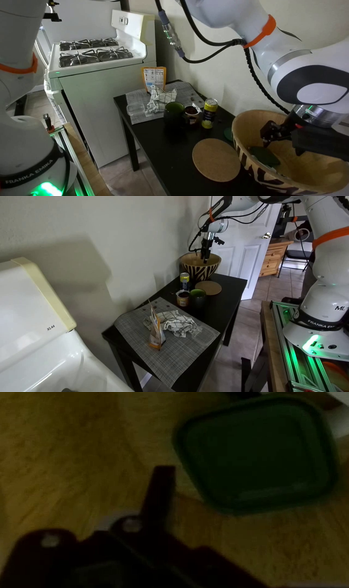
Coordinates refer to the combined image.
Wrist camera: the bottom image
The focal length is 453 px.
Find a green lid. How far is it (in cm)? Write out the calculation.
Pixel: (258, 456)
Endpoints: (184, 470), (333, 439)
Apparent span = sqrt((333 - 184)^2 + (470 - 439)^2) = 152 px
Real span: about 8.8 cm
Distance from the camera = focal length * real span / apparent span = 453 * 8.8 / 152 = 26.2 cm
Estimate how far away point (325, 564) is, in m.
0.284
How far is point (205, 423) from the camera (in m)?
0.262
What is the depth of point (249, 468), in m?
0.278
